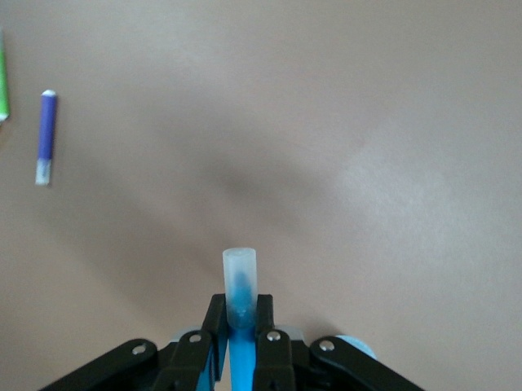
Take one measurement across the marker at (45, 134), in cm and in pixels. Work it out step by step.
True span ≈ 13.6 cm
Endpoints: (42, 184), (49, 89)
Span in the image = √((49 - 42)² + (184 - 89)²) = 95 px
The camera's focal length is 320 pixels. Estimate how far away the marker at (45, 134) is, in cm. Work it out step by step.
Depth = focal length × true span / span in the image = 320 × 13.6 / 95 = 45.8 cm
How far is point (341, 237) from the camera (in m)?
0.381
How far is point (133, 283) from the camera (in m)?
0.442
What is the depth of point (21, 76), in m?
0.460
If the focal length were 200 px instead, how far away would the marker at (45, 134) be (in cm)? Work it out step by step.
Depth = focal length × true span / span in the image = 200 × 13.6 / 95 = 28.6 cm
